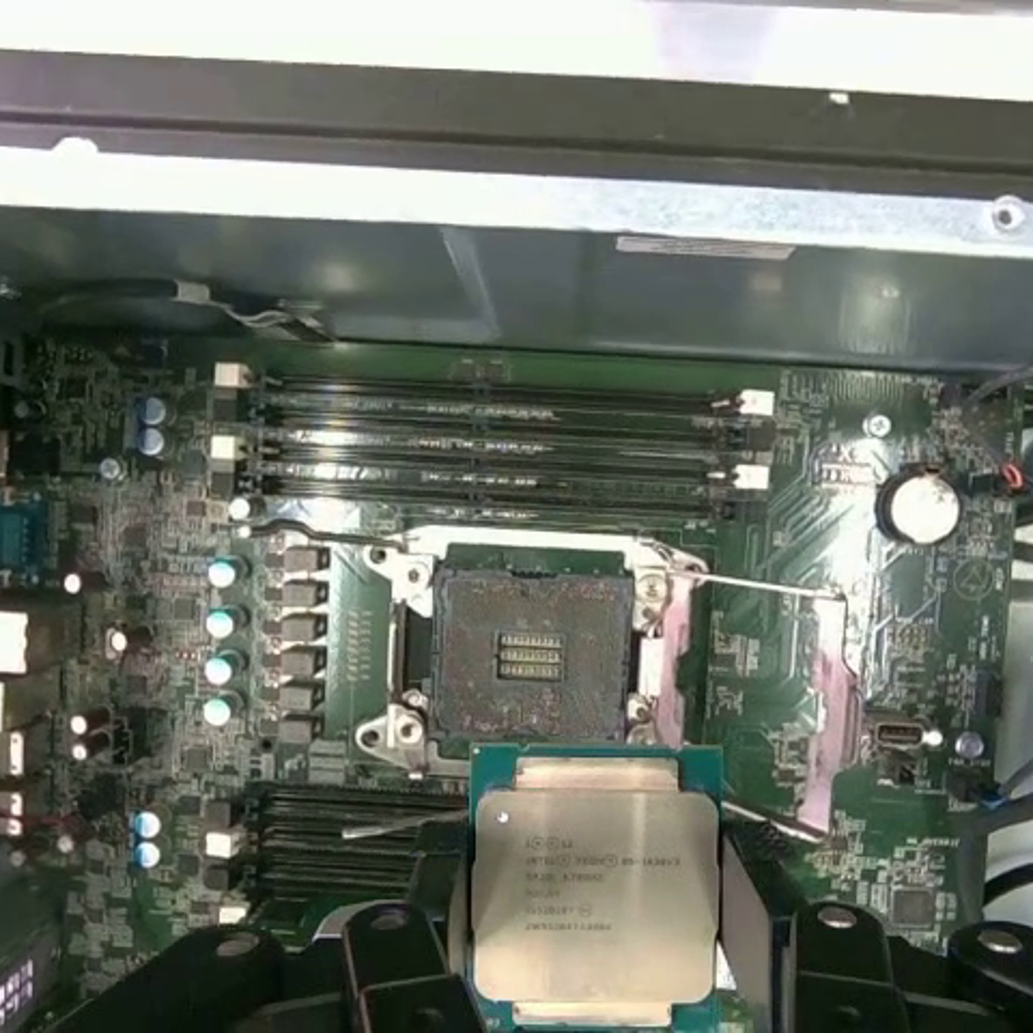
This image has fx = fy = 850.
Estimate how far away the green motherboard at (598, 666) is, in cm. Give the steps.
Actual span ≈ 28.8 cm
Endpoints: (63, 666), (999, 666)
Apparent span = 999 - 63 = 936 px
Distance = focal length × actual span / apparent span = 850 × 28.8 / 936 = 26.2 cm
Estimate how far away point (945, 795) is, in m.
0.260
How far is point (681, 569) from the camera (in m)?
0.255
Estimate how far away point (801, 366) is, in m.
0.254
